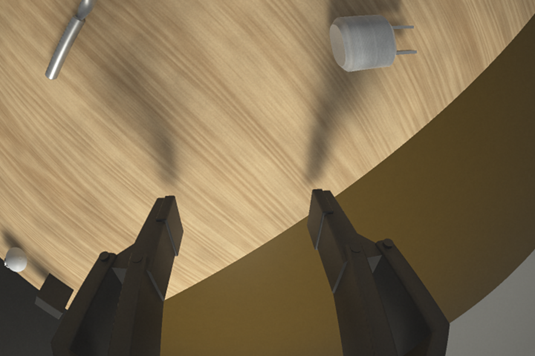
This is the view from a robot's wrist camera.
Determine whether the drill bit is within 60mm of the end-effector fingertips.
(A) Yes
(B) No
B
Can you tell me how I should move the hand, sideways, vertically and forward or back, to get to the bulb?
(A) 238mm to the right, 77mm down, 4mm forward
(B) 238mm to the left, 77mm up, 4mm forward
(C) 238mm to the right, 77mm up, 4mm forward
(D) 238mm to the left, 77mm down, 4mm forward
D
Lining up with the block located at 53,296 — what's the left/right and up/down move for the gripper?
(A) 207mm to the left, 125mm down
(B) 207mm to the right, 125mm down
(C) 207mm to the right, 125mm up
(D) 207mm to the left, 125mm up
A
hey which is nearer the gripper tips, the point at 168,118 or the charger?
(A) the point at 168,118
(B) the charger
A
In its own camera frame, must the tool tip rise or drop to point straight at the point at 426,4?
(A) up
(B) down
A
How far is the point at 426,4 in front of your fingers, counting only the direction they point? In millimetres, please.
18mm
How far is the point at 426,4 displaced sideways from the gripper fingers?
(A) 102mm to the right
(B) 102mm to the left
A
